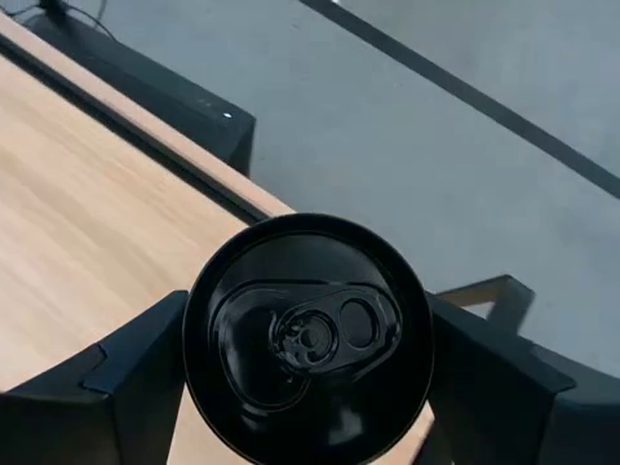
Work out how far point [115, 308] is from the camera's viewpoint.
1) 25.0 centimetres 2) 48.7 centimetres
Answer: 1
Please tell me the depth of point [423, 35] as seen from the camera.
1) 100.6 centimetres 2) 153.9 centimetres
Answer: 2
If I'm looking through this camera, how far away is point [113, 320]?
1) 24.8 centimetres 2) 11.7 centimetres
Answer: 1
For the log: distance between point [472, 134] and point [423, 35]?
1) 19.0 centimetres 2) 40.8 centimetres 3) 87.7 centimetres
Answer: 2
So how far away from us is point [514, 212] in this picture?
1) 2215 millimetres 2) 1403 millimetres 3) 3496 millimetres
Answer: 2
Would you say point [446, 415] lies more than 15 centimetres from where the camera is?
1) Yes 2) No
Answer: 2
